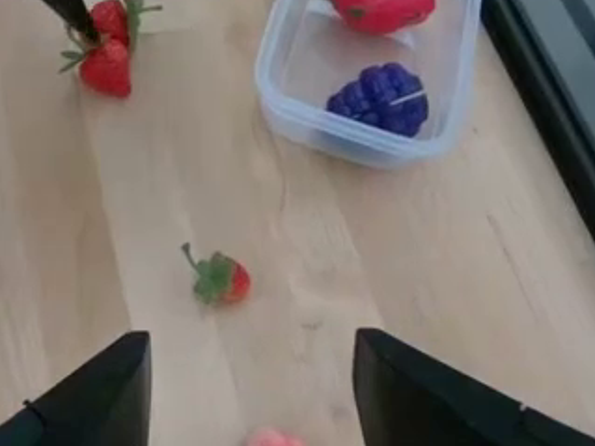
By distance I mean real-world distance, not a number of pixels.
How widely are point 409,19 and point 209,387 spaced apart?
27.0 cm

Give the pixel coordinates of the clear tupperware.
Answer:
(312,109)

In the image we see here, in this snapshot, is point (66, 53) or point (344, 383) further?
point (66, 53)

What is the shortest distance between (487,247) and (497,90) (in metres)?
0.12

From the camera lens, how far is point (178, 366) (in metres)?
0.31

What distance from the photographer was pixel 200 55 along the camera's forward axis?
402 mm

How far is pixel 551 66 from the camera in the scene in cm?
44.6

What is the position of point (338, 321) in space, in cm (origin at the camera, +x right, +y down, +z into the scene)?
(2.2, 5.6, 34.9)

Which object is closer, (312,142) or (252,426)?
(252,426)

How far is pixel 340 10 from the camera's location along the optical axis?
419 mm

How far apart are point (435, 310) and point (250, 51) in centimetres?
20.6

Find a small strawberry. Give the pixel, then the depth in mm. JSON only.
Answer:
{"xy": [219, 277], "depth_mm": 327}

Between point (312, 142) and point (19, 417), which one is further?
point (312, 142)

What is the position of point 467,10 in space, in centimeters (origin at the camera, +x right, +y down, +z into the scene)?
(10.4, -13.4, 41.1)

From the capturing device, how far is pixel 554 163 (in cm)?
43.9

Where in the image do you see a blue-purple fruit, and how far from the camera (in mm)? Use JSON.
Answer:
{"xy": [377, 96], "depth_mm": 368}

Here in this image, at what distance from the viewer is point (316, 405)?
0.33 meters

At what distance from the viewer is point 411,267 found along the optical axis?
37.7 cm

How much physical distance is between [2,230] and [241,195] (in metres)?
0.14

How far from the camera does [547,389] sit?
367 millimetres
